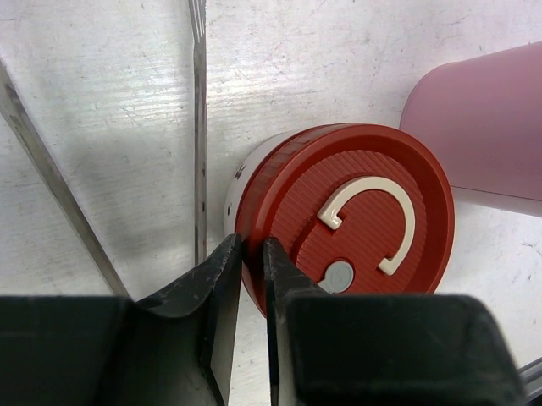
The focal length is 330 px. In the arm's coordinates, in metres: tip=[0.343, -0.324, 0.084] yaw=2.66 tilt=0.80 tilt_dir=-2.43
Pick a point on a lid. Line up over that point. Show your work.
Lid: at (352, 198)
Spot straight below the gripper: (233, 228)
Offset right in the picture ≈ 0.047 m
Offset up in the picture ≈ 0.020 m
Picture right, in the arm's axes = (cos(yaw), sin(yaw)) = (cos(2.66), sin(2.66)) = (-0.886, 0.463)
Picture up, in the arm's axes = (-sin(yaw), cos(yaw)) = (-0.463, -0.886)
Move = offset right × picture right + offset up × picture up = 0.047 × (-0.886, 0.463) + 0.020 × (-0.463, -0.886) = (-0.051, 0.004) m
Target = tip + move = (0.343, -0.324) + (-0.051, 0.004) = (0.292, -0.320) m
Distance to move = √((-0.051)² + 0.004²) = 0.051 m
Lined up before moving (within 0.02 m)? 0.051 ≥ 0.02, so no
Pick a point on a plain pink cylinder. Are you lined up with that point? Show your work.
Plain pink cylinder: at (472, 110)
Spot straight below the gripper: (233, 228)
Offset right in the picture ≈ 0.137 m
Offset up in the picture ≈ 0.066 m
Picture right, in the arm's axes = (cos(yaw), sin(yaw)) = (cos(2.66), sin(2.66)) = (-0.886, 0.463)
Picture up, in the arm's axes = (-sin(yaw), cos(yaw)) = (-0.463, -0.886)
Move = offset right × picture right + offset up × picture up = 0.137 × (-0.886, 0.463) + 0.066 × (-0.463, -0.886) = (-0.152, 0.005) m
Target = tip + move = (0.343, -0.324) + (-0.152, 0.005) = (0.191, -0.319) m
Distance to move = √((-0.152)² + 0.005²) = 0.152 m
Lined up (within 0.02 m)? 0.152 ≥ 0.02, so no
